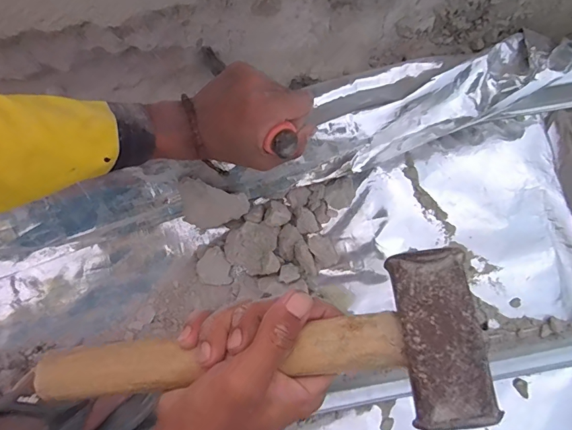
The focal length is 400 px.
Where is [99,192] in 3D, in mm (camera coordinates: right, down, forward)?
(-219, -27, 476)

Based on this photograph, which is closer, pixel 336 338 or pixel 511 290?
pixel 336 338

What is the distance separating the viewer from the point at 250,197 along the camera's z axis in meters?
0.502

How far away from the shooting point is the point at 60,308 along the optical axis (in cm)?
51.1

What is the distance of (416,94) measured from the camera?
434 millimetres

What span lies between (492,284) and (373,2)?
34.6cm

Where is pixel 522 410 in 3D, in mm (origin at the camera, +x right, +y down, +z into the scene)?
(277, 229, 474)

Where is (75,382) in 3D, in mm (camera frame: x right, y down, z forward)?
(-141, 112, 272)

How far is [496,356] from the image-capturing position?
0.461 metres

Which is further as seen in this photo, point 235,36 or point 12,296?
point 12,296

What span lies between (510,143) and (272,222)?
30.1cm

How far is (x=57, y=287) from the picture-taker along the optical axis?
0.510m

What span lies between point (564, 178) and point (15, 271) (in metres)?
0.871

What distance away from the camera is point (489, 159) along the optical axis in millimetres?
476

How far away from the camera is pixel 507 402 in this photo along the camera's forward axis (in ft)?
1.561

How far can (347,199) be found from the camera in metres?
0.489

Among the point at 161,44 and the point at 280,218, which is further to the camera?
the point at 280,218

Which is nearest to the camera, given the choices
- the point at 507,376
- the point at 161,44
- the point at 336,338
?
the point at 336,338

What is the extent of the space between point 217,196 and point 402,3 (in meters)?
0.292

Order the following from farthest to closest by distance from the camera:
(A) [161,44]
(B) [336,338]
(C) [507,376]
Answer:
(C) [507,376] > (A) [161,44] > (B) [336,338]

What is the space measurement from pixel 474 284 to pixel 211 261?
12.52 inches

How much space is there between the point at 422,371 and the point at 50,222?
45.6 centimetres

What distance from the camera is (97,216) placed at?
490 mm
